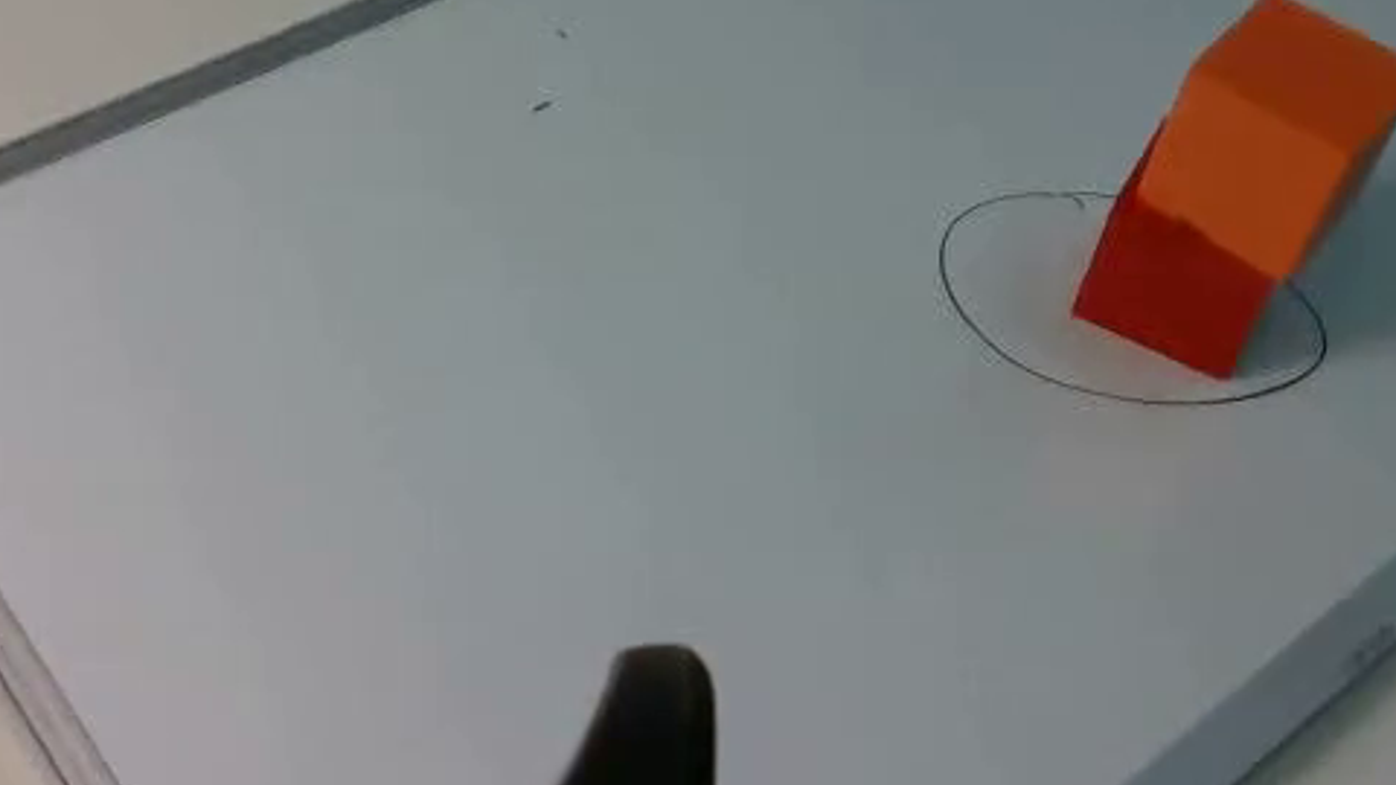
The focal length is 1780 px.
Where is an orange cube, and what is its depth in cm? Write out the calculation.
Pixel: (1289, 109)
Endpoints: (1213, 238), (1336, 21)
Size in pixels = √((1336 - 1213)² + (238 - 21)²) = 249 px
Physical size ≈ 6.9 cm
Depth = focal length × physical size / size in pixels = 1780 × 6.9 / 249 = 49.3 cm
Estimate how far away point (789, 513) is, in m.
0.498
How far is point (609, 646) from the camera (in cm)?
46.5
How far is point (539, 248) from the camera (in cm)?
56.6
